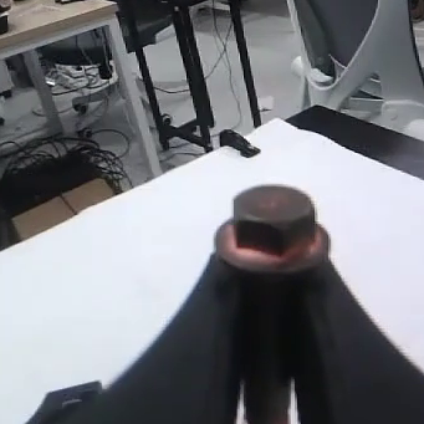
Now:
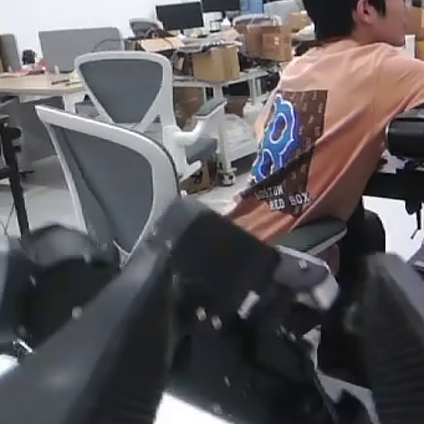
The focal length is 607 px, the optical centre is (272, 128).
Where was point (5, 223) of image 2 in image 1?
[224, 44]
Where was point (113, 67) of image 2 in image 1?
out of view
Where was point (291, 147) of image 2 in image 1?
out of view
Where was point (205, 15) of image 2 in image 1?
out of view
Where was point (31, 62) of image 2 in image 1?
out of view
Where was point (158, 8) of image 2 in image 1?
out of view
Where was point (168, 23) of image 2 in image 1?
out of view
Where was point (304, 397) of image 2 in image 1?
moved
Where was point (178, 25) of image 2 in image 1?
out of view
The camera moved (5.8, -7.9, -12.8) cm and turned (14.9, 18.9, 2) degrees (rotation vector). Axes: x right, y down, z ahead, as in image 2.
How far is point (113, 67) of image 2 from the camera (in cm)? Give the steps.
Same point in image 1: out of view, so can't triangulate
Depth by eye: about 269.2 cm
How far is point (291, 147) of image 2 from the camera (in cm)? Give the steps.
Same point in image 1: out of view, so can't triangulate
Depth by eye: about 131.8 cm
